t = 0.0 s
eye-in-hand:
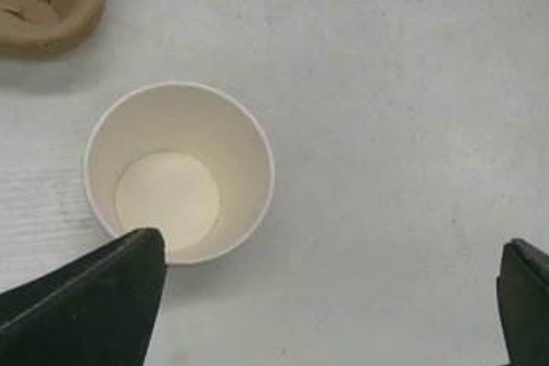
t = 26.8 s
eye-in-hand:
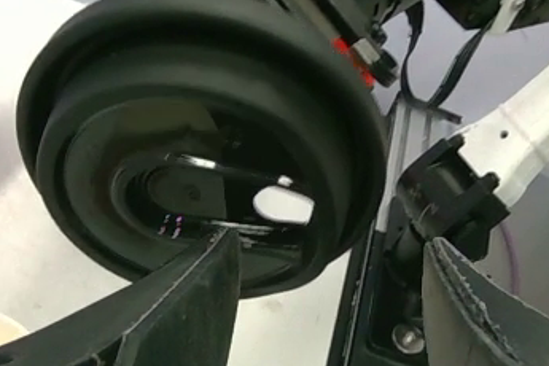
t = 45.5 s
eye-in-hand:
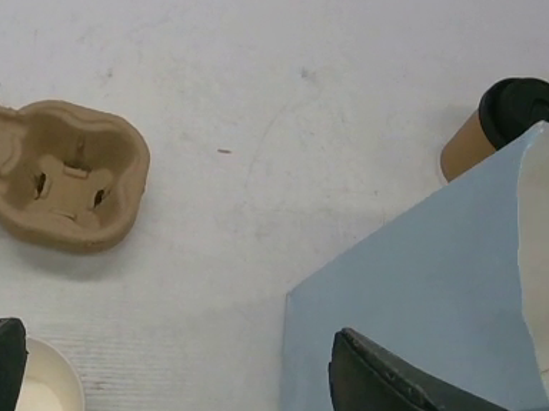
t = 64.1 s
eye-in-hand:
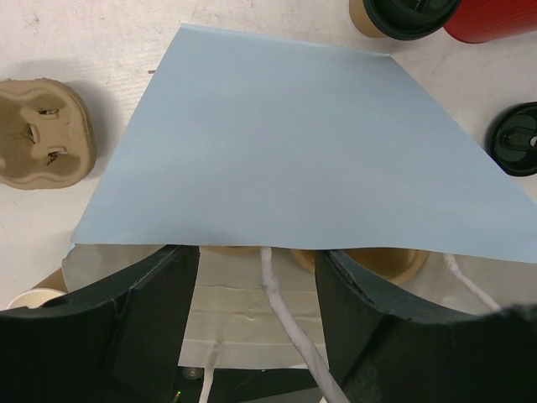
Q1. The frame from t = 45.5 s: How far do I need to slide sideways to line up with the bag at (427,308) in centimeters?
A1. Right 11 centimeters.

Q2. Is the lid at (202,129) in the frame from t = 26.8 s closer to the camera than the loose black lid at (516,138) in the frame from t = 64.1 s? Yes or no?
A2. Yes.

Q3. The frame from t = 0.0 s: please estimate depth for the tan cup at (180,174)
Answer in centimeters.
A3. About 40 centimeters.

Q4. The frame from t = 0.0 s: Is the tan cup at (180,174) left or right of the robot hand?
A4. Left.

